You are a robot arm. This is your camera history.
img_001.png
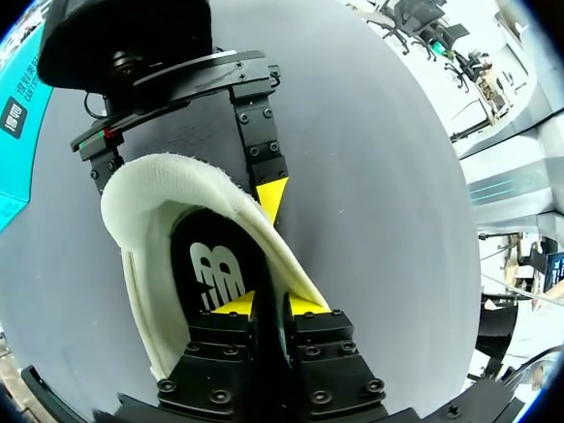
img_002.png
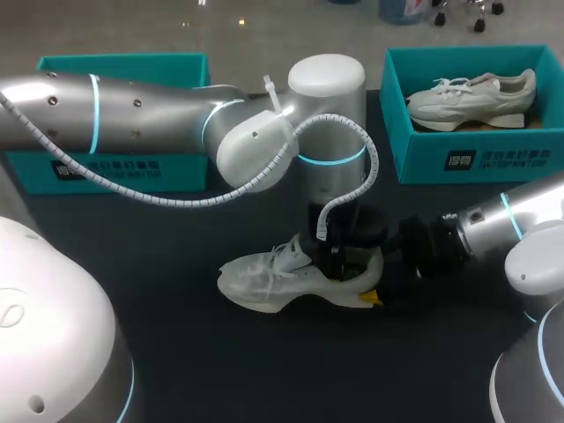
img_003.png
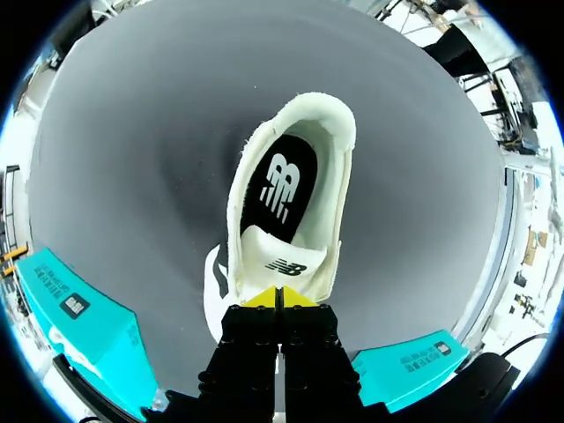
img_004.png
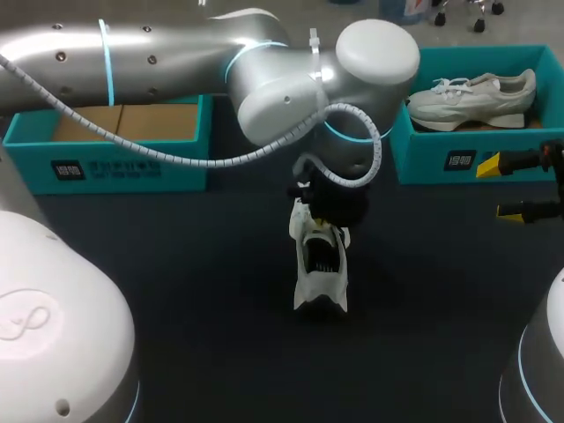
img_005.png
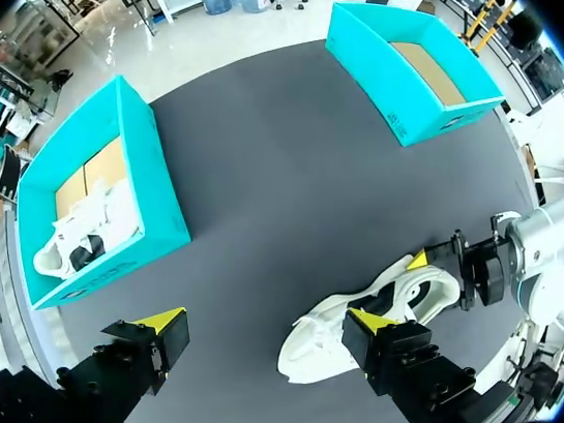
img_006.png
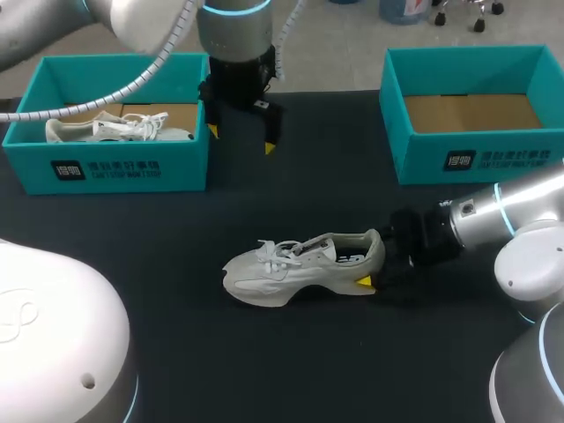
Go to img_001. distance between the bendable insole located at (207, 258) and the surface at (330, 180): 12.9 centimetres.
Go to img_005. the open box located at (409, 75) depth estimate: 24.8 centimetres.
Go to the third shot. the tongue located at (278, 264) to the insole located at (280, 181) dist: 7.4 centimetres.
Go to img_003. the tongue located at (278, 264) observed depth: 11.9 centimetres.
